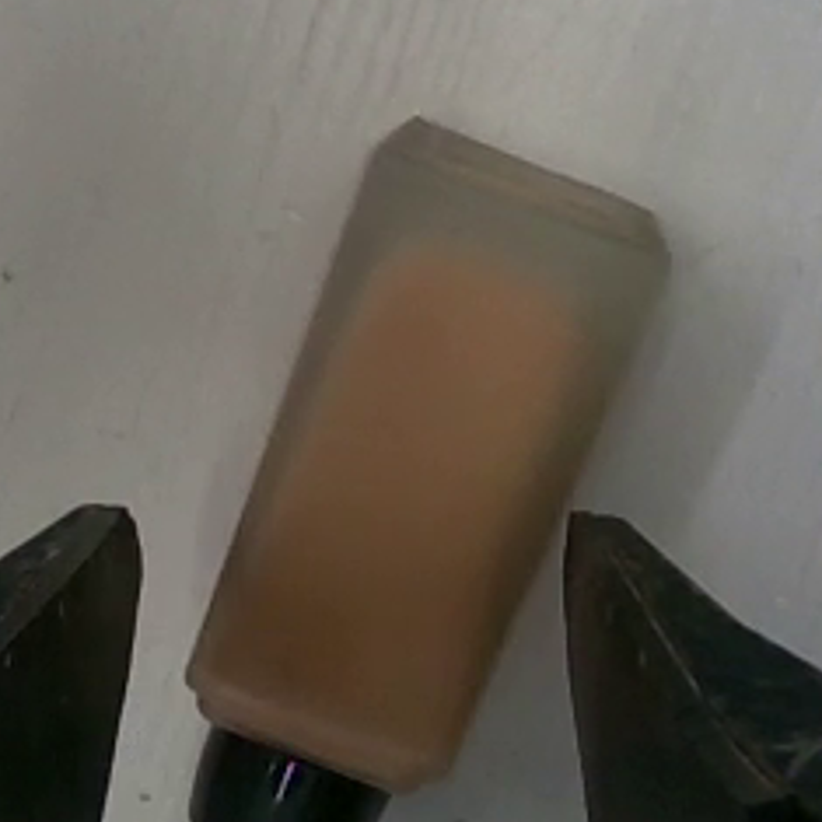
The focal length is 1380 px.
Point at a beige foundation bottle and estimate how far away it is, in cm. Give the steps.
Location: (421, 466)
Edges: (247, 498), (516, 607)
Size in the image = √((516 - 247)² + (607 - 498)²) = 290 px
Real size ≈ 3.1 cm
Depth = focal length · real size / size in the image = 1380 · 3.1 / 290 = 14.8 cm
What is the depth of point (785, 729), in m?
0.087
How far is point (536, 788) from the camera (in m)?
0.184
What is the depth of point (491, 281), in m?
0.138
